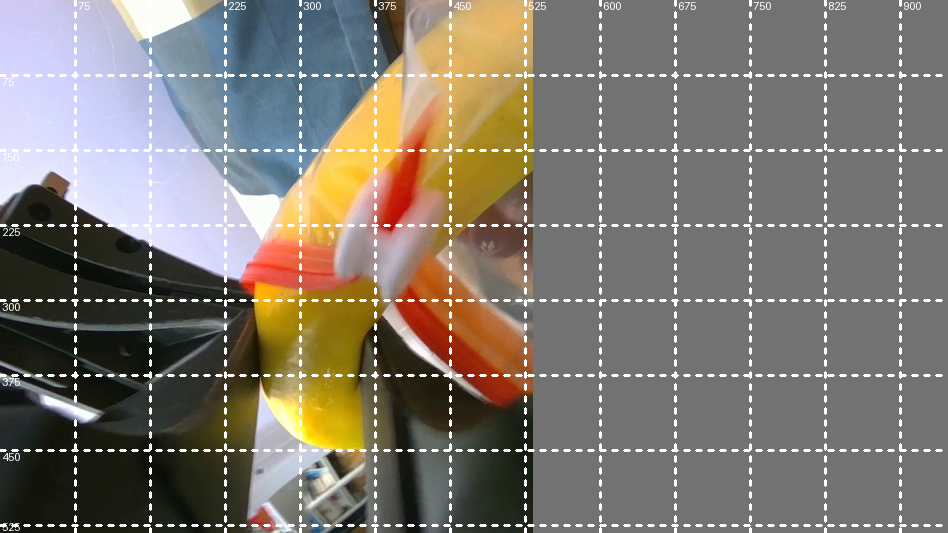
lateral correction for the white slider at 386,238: right: 0.7 inches
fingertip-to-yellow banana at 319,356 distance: 1.2 inches
